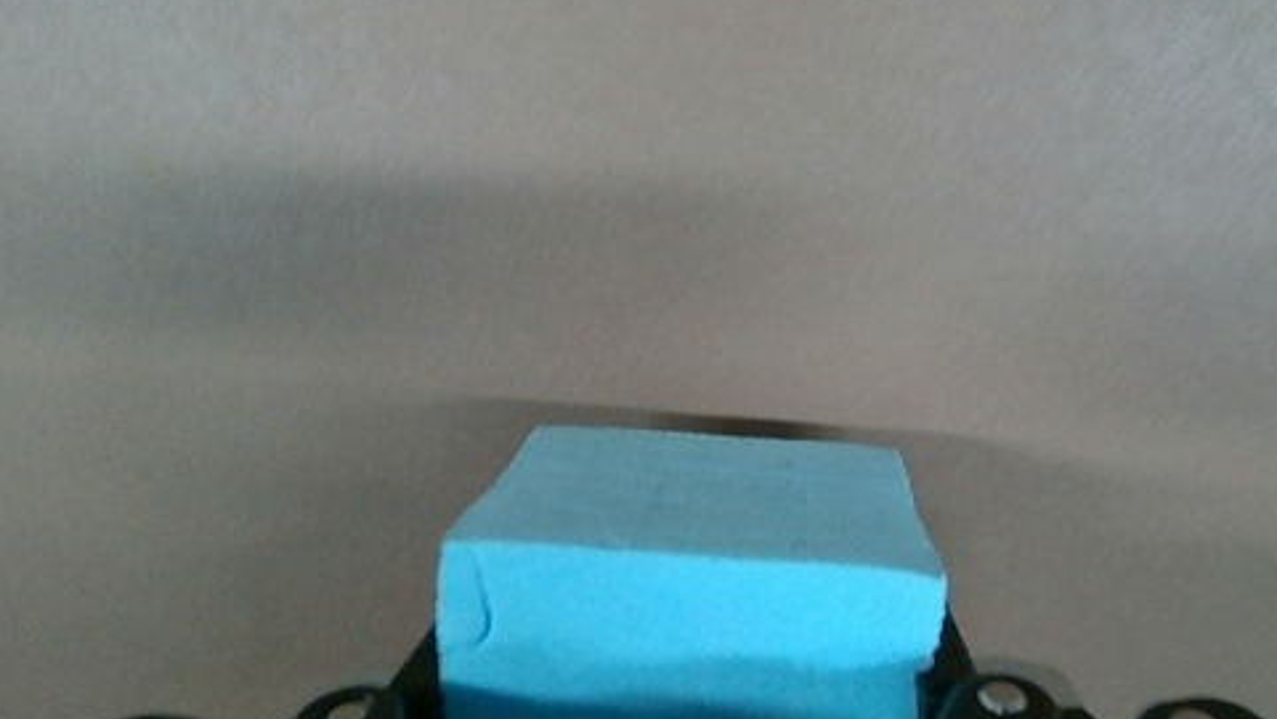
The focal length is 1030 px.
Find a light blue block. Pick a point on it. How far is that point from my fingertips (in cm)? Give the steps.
Where the fingertips would meet: at (703, 595), depth ≈ 16.4 cm
Light blue block: at (691, 622), depth ≈ 12.1 cm
Forward = object depth - fingertip depth = 12.1 - 16.4 = -4.3 cm
Right of the fingertips ≈ 0.1 cm
Down from the fingertips ≈ -1.3 cm
Total distance = √(forward² + right² + down²) = √((-4.3)² + 0.1² + (-1.3)²) = 4.5 cm
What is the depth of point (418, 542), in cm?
20.7
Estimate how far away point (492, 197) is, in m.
0.20
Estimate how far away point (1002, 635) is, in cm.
20.3
